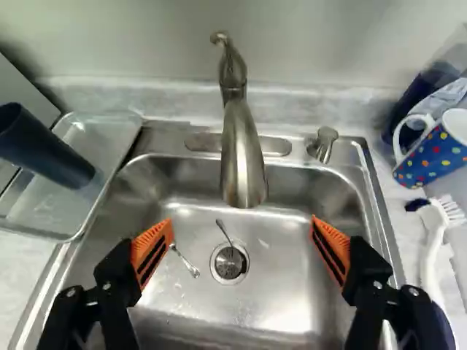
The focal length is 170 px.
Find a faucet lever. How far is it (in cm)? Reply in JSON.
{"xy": [233, 70], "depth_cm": 26.4}
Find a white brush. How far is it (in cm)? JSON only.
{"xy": [432, 243], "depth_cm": 30.9}
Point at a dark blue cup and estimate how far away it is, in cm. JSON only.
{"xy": [51, 154], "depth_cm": 30.3}
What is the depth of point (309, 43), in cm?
32.3
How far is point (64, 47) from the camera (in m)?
0.372
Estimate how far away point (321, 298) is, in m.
0.417
